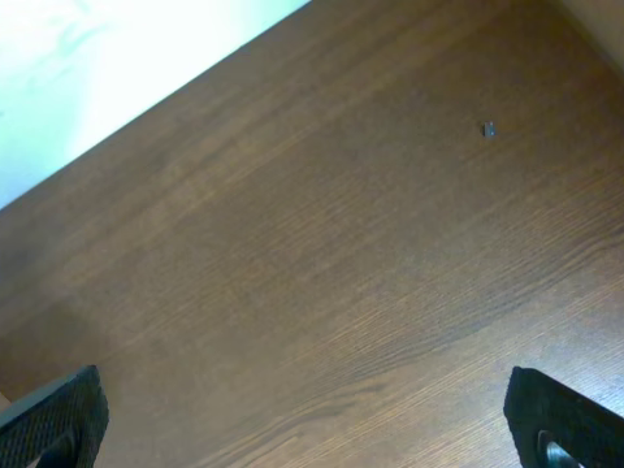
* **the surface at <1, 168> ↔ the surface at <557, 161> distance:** 614 mm
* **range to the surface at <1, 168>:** 484 mm
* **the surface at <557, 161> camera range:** 429 mm
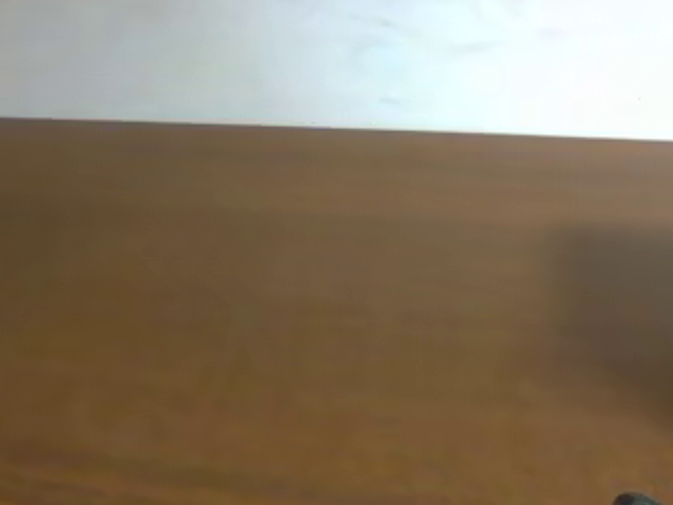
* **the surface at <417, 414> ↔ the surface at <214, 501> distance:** 101 mm
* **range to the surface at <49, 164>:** 566 mm
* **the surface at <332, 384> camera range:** 343 mm
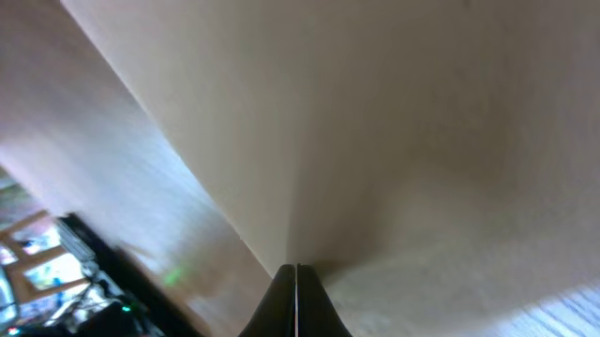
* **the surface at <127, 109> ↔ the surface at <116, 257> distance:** 261 mm
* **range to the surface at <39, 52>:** 381 mm
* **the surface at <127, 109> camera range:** 325 mm
